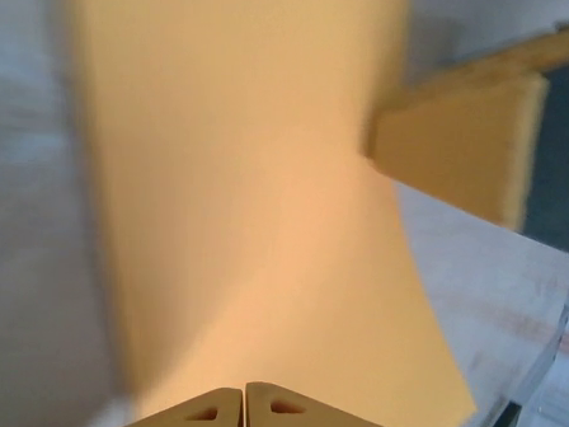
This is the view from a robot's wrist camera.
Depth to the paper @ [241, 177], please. roughly 4.0in
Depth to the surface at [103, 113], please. roughly 2.9in
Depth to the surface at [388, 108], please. roughly 5.3in
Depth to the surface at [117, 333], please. roughly 3.4in
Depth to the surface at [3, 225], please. roughly 2.6in
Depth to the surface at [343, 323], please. roughly 6.3in
